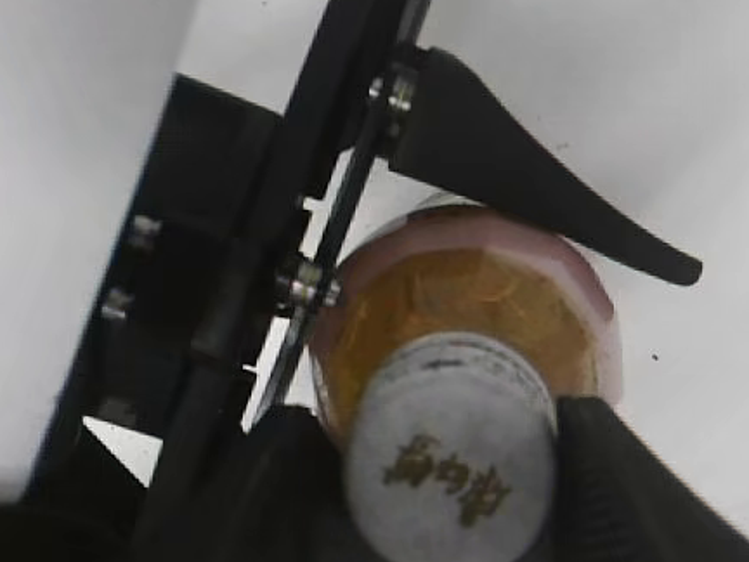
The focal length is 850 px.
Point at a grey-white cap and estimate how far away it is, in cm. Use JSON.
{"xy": [449, 460], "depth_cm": 10.8}
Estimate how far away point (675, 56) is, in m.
0.32
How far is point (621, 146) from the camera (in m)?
0.32
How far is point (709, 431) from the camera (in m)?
0.34
